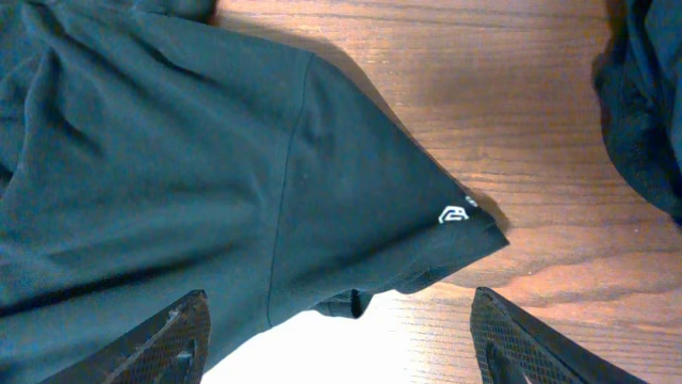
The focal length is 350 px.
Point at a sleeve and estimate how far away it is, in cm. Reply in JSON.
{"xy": [385, 227], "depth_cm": 23.4}
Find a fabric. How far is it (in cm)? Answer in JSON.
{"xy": [640, 75], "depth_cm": 19.1}
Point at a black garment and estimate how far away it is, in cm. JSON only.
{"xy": [211, 172], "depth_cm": 25.8}
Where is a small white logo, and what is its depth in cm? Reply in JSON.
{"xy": [453, 213], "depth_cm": 22.9}
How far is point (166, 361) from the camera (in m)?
0.07
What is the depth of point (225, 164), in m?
0.26
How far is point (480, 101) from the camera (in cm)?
23.4
